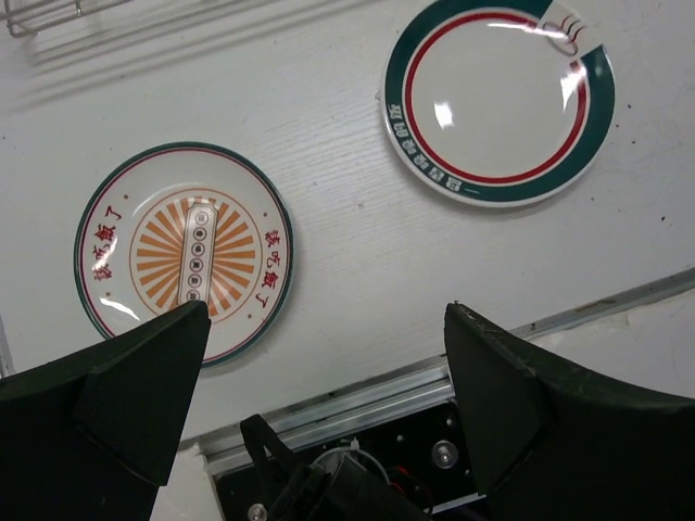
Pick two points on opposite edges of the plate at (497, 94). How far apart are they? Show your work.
True span ≈ 18.2 cm
Edge pixels: (381, 103), (614, 103)
Apparent span = 614 − 381 = 233 px
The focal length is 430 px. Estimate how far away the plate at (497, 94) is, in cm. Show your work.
Depth = focal length × true span / apparent span = 430 × 18.2 / 233 = 33.6 cm
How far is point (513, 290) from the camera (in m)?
0.333
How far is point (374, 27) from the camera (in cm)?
35.6
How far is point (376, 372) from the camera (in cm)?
33.7
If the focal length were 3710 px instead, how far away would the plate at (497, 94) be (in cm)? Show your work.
Depth = focal length × true span / apparent span = 3710 × 18.2 / 233 = 289.8 cm
